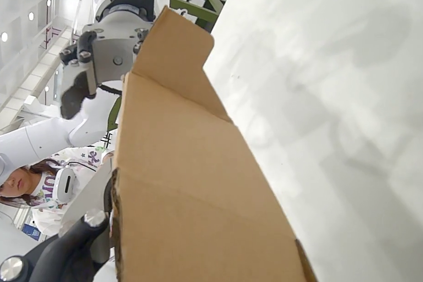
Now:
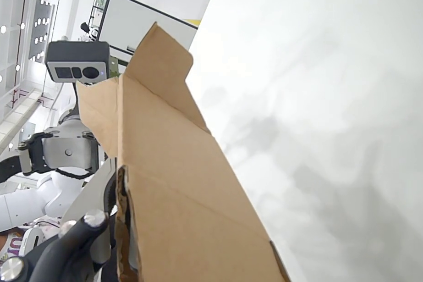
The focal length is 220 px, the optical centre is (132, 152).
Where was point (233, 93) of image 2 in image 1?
out of view
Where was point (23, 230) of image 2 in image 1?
[55, 170]
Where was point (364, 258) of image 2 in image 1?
out of view
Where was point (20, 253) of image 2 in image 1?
[53, 193]
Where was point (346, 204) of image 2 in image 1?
out of view
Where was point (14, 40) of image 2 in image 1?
out of view
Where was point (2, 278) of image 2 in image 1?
on the gripper
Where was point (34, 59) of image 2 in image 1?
out of view
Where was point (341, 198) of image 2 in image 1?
out of view
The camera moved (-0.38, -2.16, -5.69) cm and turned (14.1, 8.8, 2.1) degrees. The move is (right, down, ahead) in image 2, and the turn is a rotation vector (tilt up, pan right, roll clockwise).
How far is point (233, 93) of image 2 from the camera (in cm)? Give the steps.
Match in image 1: out of view, so can't triangulate
Estimated depth ≈ 36.1 cm
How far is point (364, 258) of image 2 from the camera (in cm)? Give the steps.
Match in image 1: out of view, so can't triangulate
Estimated depth ≈ 15.4 cm
